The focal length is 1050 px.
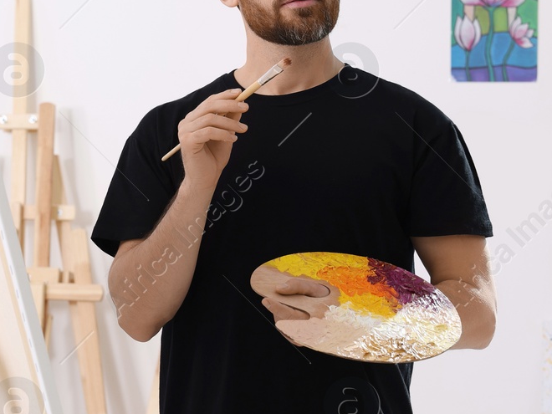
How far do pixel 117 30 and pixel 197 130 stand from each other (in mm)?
1696

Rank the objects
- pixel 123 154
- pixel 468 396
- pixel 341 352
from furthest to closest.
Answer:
pixel 468 396
pixel 123 154
pixel 341 352

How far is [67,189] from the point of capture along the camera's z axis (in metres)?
2.90

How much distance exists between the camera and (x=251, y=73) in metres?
1.49

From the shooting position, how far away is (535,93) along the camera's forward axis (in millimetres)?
2834

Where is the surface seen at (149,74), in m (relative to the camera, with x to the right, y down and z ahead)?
(-0.35, -0.37, 2.90)

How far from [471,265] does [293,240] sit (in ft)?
0.83

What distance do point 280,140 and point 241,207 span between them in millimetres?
110

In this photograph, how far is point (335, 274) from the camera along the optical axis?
4.36 feet

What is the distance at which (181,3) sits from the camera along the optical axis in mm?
2897

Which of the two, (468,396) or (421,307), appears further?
(468,396)

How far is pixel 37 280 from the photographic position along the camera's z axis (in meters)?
2.76

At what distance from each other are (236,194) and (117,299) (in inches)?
8.6

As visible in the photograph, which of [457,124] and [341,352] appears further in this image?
[457,124]

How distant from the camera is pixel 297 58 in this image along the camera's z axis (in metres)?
1.49

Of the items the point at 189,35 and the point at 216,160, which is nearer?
the point at 216,160

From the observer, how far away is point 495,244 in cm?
280

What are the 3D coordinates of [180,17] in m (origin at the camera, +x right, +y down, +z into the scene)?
(-0.27, -0.52, 2.90)

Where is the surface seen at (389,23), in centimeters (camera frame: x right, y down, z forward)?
(30, -49, 286)

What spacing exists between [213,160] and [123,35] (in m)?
1.67

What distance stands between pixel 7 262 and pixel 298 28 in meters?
0.50

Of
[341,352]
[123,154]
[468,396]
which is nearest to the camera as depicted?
[341,352]

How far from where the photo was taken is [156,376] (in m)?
2.81
